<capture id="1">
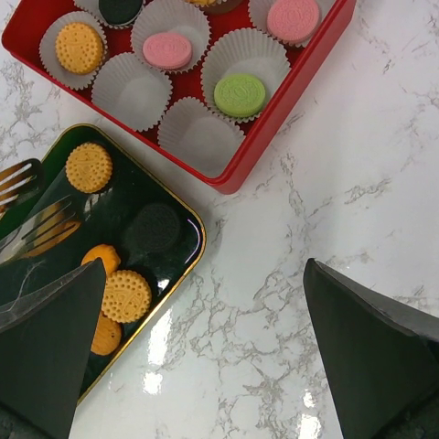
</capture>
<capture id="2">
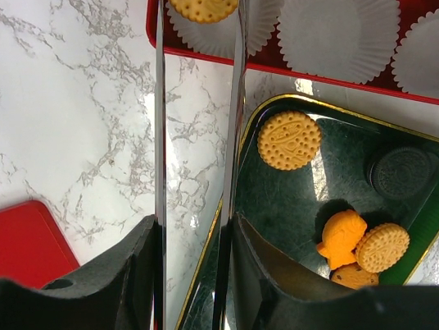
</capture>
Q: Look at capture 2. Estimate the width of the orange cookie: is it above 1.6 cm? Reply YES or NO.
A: YES
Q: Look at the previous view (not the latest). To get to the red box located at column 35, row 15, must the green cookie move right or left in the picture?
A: left
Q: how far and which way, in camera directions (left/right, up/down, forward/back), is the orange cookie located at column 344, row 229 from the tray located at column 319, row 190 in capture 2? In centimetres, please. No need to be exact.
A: right by 2 cm, down by 3 cm, back by 1 cm
